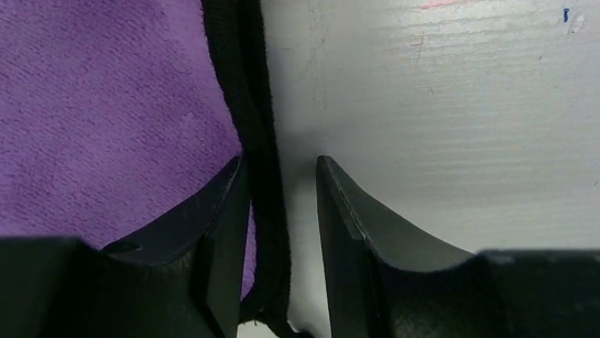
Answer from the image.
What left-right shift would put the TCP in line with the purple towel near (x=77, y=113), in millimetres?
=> About 70 mm to the left.
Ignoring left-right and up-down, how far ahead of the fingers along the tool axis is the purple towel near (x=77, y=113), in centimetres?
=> That'd be 1.2 cm.
